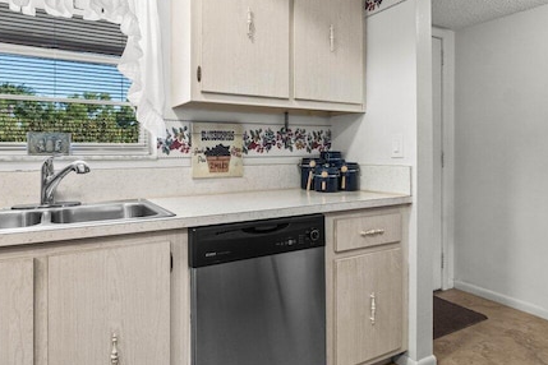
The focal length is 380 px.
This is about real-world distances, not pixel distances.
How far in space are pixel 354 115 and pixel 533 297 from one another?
1.94 metres

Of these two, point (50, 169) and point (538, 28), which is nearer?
point (50, 169)

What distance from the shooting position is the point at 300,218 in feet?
5.55

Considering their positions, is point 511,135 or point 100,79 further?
point 511,135

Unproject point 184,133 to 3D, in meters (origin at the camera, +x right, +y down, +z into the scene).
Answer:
(-0.50, -0.28, 2.13)

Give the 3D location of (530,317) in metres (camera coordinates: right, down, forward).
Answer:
(1.85, 0.97, 2.82)

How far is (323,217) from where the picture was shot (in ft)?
5.81

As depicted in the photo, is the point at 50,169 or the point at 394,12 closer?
the point at 50,169

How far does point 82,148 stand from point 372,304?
167 cm

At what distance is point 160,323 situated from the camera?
141cm

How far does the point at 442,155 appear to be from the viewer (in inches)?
129

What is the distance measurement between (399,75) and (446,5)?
3.39 ft

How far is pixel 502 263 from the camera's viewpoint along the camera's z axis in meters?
3.05

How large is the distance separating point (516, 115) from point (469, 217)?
897 millimetres

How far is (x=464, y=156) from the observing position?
129 inches

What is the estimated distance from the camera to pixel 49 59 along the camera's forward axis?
1.85 m

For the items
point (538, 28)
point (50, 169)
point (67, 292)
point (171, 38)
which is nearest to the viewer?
point (67, 292)

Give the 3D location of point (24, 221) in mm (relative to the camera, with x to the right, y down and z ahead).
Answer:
(-1057, 164, 1613)

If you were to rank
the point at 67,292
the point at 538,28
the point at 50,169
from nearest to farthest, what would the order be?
1. the point at 67,292
2. the point at 50,169
3. the point at 538,28

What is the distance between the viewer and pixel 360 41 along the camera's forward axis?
2.29 meters

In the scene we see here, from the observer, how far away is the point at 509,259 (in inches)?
118

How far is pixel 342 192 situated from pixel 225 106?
85cm

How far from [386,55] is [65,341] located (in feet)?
6.76
